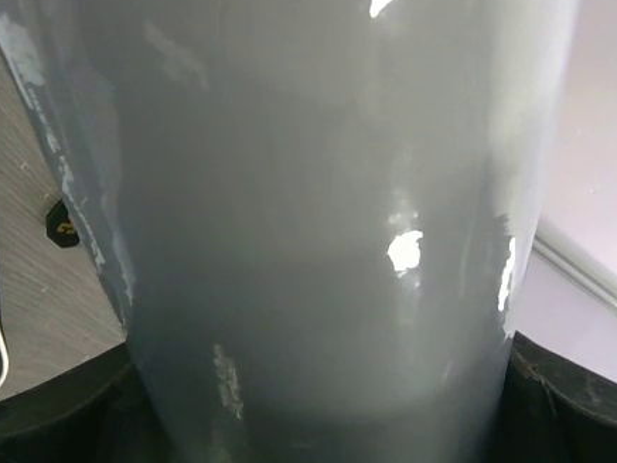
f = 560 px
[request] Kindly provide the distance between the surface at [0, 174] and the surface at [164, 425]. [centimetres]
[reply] 24.9 cm
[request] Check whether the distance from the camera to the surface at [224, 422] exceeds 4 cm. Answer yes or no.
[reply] Yes
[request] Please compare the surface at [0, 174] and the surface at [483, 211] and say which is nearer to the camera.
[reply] The surface at [483, 211]
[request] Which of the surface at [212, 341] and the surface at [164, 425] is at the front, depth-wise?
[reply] The surface at [212, 341]
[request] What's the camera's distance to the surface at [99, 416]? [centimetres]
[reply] 7.9 cm
